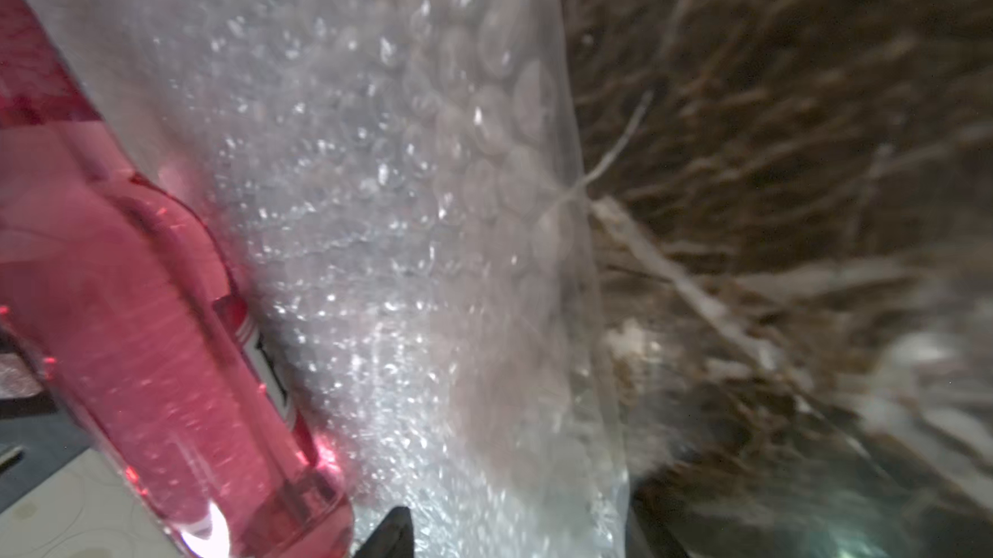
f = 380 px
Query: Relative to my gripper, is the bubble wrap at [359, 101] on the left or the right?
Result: left
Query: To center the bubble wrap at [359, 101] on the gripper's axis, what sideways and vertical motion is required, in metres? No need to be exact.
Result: 0.04 metres left, 0.09 metres up
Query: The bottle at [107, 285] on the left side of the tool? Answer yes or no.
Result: yes
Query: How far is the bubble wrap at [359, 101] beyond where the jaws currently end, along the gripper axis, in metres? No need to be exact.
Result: about 0.03 metres
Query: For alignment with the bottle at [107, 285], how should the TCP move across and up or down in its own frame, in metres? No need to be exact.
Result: 0.13 metres left, 0.04 metres up
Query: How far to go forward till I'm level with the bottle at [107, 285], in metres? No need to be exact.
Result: about 0.04 metres
